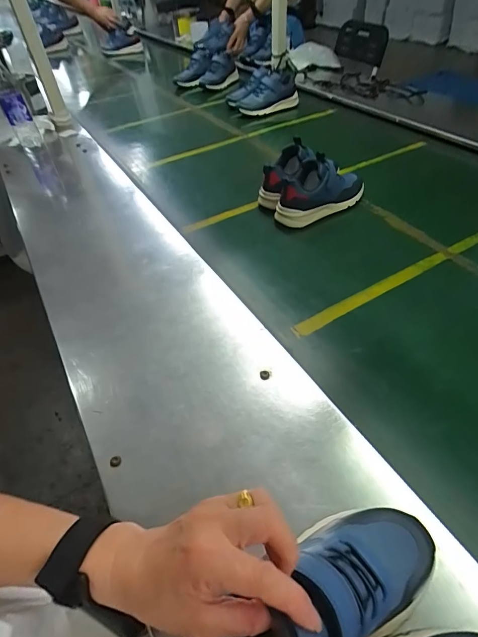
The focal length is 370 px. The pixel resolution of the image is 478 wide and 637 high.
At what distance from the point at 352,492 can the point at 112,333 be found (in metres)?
0.38

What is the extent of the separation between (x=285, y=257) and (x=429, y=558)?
0.49m

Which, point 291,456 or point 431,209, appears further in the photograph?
point 431,209

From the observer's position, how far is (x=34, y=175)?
3.599 ft

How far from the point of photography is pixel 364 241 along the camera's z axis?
2.254 ft

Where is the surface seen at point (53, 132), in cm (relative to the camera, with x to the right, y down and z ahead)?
(-57.3, -57.3, 112.6)

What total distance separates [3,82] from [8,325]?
890mm

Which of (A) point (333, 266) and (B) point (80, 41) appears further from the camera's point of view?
(B) point (80, 41)

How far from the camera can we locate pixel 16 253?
1.32m

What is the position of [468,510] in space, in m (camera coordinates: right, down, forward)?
(0.243, 0.203, 0.387)

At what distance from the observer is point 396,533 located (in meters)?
0.30

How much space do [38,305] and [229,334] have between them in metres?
1.23

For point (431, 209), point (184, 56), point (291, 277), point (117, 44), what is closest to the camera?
point (291, 277)

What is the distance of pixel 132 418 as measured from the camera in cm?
43.6

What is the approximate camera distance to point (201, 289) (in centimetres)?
58.9

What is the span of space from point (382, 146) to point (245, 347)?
2.842ft

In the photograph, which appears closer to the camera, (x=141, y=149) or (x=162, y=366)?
(x=162, y=366)

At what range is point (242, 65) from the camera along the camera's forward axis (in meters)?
1.40

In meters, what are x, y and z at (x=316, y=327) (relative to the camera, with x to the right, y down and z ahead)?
(0.117, 0.014, 0.554)

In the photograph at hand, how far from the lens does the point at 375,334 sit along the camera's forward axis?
0.53 m

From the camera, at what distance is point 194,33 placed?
5.800ft

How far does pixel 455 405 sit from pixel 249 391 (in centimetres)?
25.6

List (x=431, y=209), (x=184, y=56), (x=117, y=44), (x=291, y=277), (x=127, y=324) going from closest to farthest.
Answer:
(x=127, y=324)
(x=291, y=277)
(x=431, y=209)
(x=117, y=44)
(x=184, y=56)
